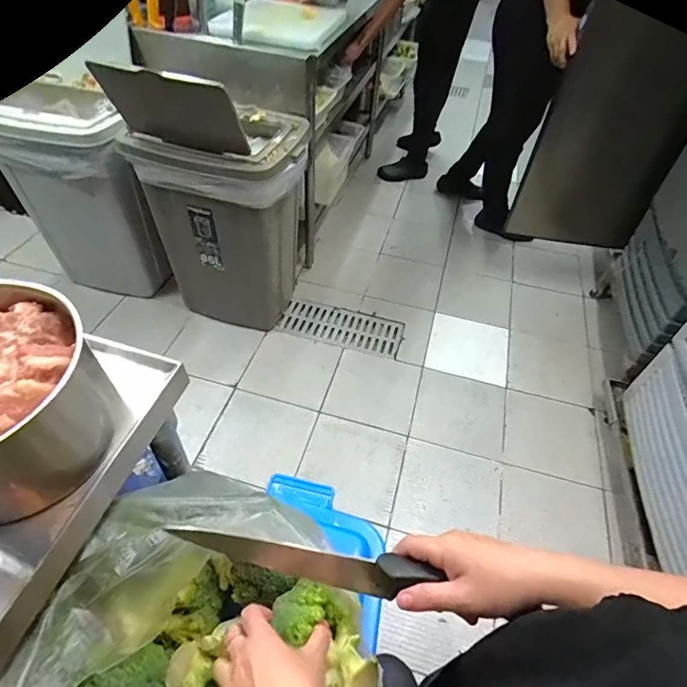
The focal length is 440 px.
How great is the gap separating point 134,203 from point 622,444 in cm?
178.0

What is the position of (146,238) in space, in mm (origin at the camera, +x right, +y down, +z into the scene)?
(-721, -383, 1626)

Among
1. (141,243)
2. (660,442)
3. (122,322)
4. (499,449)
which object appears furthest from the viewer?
(122,322)

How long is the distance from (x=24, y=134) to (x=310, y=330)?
107.7 centimetres

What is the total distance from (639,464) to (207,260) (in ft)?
4.851

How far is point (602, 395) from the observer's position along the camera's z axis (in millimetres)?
1512

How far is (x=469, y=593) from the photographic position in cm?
32.7

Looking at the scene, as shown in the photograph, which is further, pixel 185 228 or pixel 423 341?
pixel 423 341

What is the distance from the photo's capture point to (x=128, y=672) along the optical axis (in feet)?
1.414

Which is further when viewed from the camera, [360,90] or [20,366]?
[360,90]

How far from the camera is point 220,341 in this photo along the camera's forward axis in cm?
190.9

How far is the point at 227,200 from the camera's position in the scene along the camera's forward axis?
1273mm

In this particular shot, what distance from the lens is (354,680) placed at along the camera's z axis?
14.66 inches

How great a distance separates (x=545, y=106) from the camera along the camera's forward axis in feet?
4.855

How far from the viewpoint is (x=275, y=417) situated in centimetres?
145.1

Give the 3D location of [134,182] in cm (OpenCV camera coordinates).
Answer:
(-69.8, -53.5, 147.9)

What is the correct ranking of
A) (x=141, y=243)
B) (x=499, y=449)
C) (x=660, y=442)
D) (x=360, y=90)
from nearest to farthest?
1. (x=660, y=442)
2. (x=499, y=449)
3. (x=141, y=243)
4. (x=360, y=90)

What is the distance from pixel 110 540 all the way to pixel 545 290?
185.0 centimetres

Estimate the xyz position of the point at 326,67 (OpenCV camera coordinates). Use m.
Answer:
(-0.062, -1.038, 1.671)

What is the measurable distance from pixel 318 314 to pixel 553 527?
1.093 m

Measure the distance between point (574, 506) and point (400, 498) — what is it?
0.514 meters

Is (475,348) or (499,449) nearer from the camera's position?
(499,449)

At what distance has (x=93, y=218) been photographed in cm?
155.5
